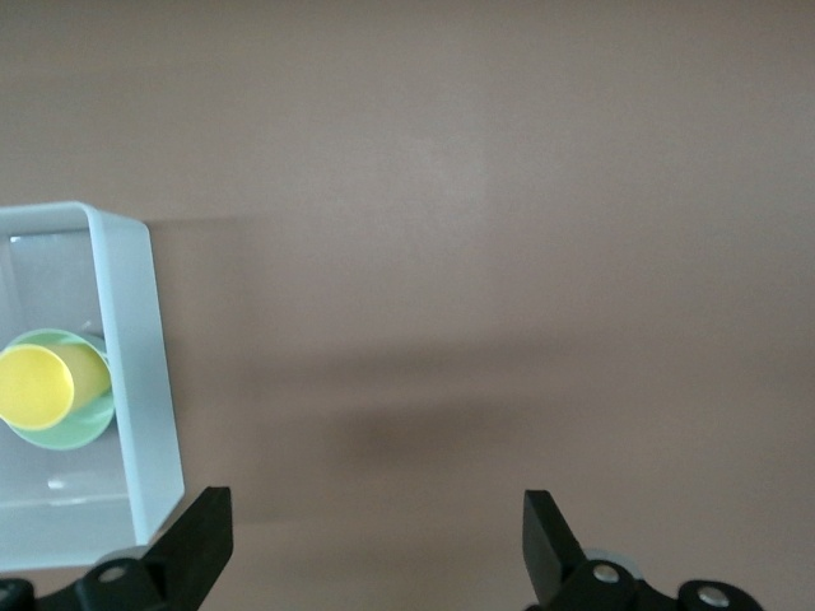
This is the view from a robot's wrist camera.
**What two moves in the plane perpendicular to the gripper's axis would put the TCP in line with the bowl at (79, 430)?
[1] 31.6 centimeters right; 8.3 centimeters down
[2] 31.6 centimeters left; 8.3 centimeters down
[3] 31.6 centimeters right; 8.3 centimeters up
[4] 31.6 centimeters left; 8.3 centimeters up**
[2]

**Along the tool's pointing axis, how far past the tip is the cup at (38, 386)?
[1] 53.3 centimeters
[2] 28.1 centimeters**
[2]

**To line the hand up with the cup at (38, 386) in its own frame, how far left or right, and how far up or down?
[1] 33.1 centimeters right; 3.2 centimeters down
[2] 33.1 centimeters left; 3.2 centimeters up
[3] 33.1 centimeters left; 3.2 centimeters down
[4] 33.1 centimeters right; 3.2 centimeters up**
[3]

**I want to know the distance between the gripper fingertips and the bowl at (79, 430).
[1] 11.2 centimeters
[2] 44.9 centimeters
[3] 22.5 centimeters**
[2]

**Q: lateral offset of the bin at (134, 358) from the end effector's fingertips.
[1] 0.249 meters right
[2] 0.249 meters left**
[2]

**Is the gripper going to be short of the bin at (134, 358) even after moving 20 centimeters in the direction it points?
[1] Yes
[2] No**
[1]

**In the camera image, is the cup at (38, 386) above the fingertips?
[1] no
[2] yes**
[2]

